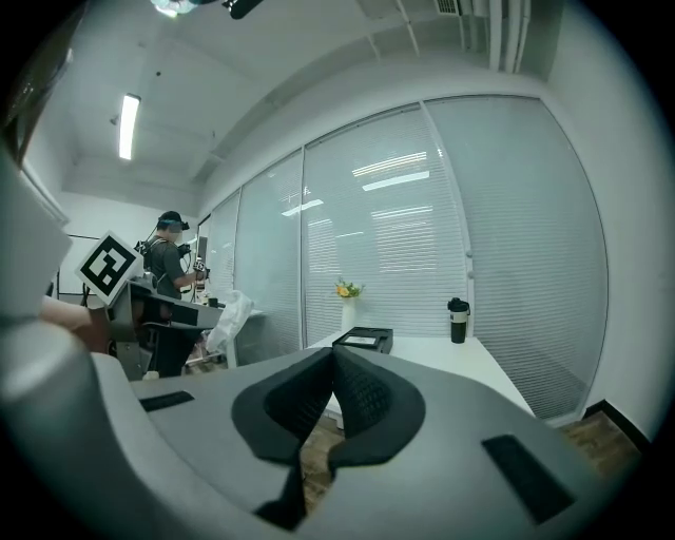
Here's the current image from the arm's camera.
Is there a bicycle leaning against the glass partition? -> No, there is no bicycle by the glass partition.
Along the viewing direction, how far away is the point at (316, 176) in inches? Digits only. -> 48.2
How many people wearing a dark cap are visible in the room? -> One
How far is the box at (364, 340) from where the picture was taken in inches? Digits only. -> 23.9
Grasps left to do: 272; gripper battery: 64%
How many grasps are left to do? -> 272 grasps
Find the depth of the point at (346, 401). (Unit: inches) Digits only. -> 3.3
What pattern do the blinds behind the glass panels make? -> Thin horizontal lines
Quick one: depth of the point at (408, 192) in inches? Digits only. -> 34.0
